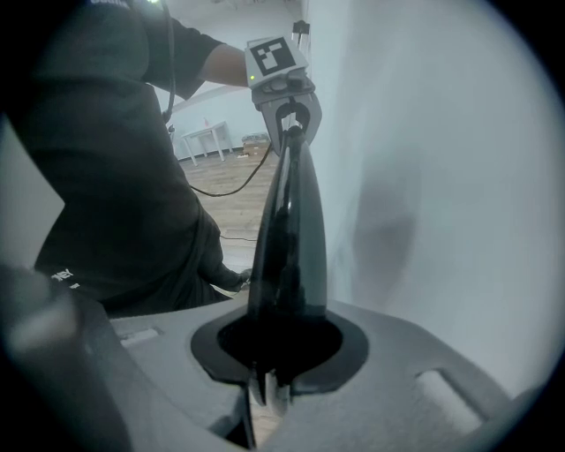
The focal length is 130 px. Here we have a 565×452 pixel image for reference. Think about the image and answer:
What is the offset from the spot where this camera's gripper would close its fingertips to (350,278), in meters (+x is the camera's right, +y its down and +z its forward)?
(0.201, 0.096, 0.242)

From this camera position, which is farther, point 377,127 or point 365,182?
point 365,182

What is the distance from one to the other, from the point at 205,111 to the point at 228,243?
10.410 feet

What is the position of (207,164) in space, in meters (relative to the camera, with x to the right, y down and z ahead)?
(-1.718, -1.418, 2.635)

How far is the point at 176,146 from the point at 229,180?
267.2 cm

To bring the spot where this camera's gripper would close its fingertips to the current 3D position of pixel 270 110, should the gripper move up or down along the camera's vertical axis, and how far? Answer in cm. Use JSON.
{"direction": "up", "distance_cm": 23.8}

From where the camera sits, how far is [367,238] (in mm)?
274

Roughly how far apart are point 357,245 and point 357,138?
0.292 meters

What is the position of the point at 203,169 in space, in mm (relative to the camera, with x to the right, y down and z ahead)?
(-1708, -1219, 2473)

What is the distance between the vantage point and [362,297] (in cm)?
26.7

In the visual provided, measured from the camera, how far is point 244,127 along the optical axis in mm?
2451

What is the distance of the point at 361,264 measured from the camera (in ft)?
0.964

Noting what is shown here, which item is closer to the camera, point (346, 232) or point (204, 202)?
point (346, 232)

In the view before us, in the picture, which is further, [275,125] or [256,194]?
[256,194]

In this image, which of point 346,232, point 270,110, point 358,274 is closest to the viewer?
point 270,110

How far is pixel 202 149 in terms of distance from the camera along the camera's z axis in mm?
2796

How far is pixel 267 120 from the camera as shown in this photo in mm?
180

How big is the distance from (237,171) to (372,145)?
7.565 ft

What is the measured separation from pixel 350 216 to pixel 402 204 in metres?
0.223

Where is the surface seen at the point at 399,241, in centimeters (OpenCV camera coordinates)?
(17.8, 2.2, 16.7)

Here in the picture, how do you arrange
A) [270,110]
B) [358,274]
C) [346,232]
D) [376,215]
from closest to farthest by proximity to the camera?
[270,110] → [376,215] → [358,274] → [346,232]

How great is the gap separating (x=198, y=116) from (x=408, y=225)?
397.2 cm

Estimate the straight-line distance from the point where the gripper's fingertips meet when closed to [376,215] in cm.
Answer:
24.7

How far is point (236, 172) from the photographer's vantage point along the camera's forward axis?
2.153 meters

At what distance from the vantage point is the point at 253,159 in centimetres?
242.7

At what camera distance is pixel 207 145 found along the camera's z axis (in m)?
2.724

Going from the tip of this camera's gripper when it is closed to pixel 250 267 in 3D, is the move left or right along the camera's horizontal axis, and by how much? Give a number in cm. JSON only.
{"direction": "left", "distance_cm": 27.0}
